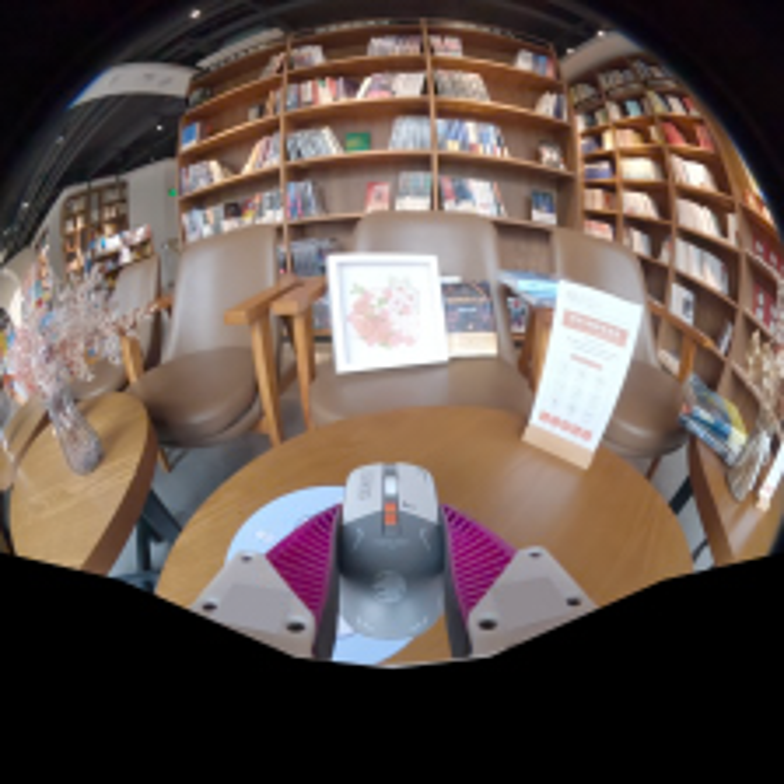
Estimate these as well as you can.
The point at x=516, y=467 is 0.0 centimetres above the table.
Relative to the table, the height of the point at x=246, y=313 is 9.9 centimetres.
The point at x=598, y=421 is 6.7 centimetres above the table.
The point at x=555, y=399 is 7.1 centimetres above the table.
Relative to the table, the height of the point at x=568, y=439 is 2.3 centimetres.
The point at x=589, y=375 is 11.9 centimetres above the table.
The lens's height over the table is 26.7 centimetres.
